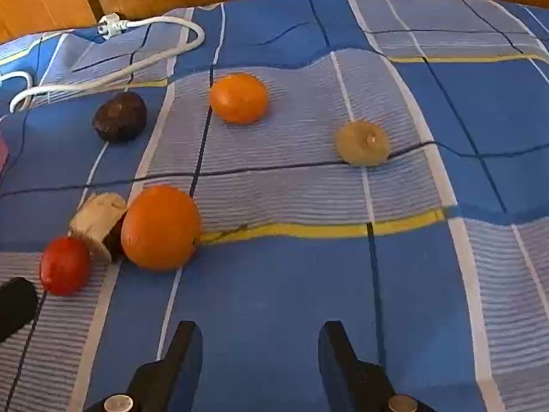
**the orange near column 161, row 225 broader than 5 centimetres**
Nope.

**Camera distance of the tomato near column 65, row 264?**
17.0 centimetres.

